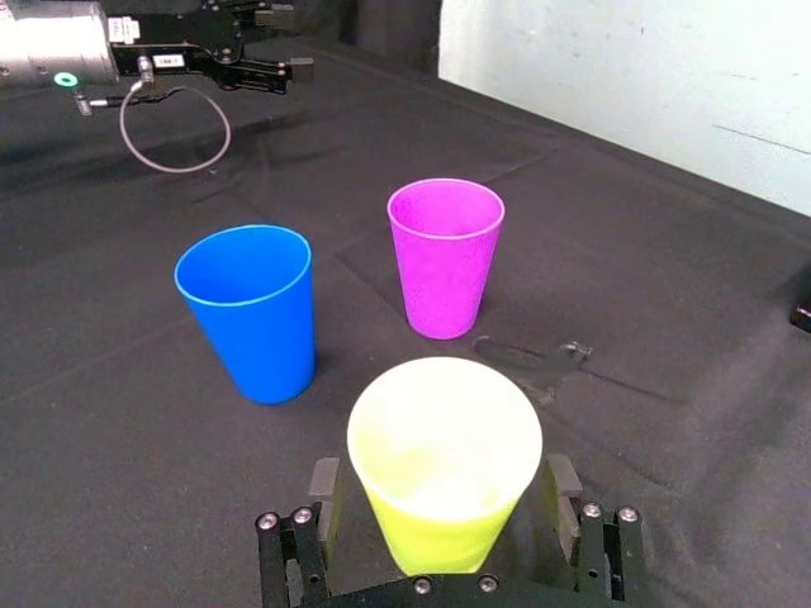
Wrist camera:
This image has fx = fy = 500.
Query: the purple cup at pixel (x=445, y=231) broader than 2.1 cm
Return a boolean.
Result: True
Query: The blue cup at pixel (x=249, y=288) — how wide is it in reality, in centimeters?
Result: ~5.5 cm.
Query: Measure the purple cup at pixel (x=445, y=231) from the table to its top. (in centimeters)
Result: ~8.2 cm.
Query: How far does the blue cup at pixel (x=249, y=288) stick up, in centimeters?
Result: ~8.2 cm.
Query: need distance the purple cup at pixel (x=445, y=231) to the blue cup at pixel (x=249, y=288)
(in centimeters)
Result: ~12.3 cm.
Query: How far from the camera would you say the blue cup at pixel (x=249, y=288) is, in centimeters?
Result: ~27.5 cm.
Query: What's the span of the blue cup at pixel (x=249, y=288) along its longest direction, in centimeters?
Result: ~9.2 cm.
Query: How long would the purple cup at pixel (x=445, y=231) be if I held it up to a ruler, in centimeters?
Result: ~9.6 cm.
